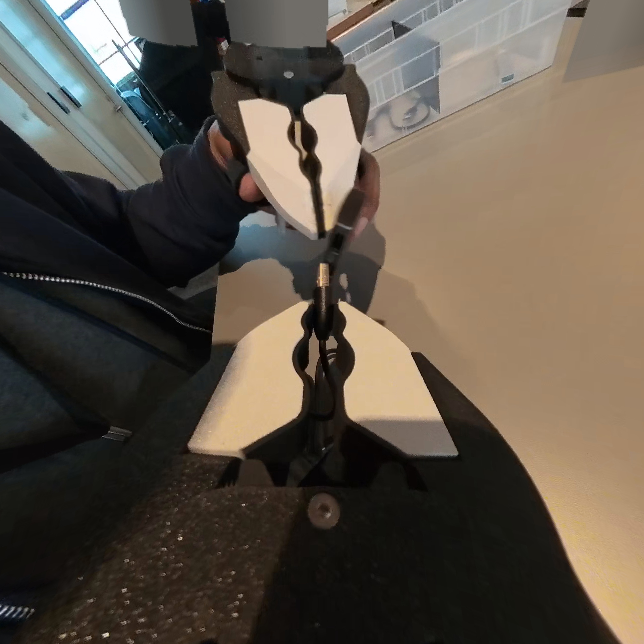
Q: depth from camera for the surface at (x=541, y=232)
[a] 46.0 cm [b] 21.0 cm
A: b
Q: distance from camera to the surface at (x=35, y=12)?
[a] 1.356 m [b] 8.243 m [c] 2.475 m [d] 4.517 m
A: c
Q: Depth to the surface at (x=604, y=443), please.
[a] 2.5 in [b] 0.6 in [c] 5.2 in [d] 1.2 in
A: c
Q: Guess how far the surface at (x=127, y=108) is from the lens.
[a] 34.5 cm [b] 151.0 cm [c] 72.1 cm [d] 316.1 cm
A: d
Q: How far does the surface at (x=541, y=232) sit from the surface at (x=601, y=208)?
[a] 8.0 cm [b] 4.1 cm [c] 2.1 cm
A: b
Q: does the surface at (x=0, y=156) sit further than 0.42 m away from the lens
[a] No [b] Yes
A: a
